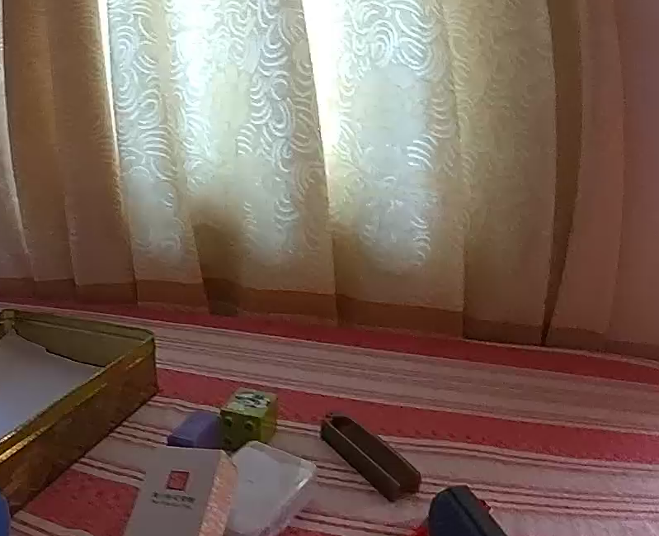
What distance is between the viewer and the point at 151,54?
521mm

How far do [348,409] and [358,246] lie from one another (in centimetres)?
22.2

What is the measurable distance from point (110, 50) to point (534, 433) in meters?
0.587

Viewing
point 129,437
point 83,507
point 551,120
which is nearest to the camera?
point 83,507

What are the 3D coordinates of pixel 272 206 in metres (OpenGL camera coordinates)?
(-0.062, 0.069, -0.565)

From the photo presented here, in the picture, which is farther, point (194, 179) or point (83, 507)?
point (194, 179)

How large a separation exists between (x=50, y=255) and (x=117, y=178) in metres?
0.153

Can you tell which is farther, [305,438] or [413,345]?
[413,345]

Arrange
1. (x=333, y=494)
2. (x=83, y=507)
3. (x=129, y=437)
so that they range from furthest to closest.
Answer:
(x=129, y=437) > (x=333, y=494) > (x=83, y=507)

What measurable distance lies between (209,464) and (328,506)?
0.095 meters

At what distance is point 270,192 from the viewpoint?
0.559 meters

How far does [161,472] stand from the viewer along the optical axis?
231 millimetres

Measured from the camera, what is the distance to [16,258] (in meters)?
0.620

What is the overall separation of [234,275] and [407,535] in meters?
0.412

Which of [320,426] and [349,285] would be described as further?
[349,285]

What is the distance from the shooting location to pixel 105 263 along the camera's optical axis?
1.986 feet

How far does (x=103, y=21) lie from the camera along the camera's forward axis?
1.722 feet

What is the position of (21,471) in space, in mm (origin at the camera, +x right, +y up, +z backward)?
(-182, -120, -244)

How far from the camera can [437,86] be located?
1.658 ft

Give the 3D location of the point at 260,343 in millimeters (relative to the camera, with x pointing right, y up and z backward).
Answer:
(-74, -81, -534)

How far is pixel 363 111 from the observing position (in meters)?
0.540

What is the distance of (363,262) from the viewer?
587 mm

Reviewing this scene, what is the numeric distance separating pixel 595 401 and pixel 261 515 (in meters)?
0.371
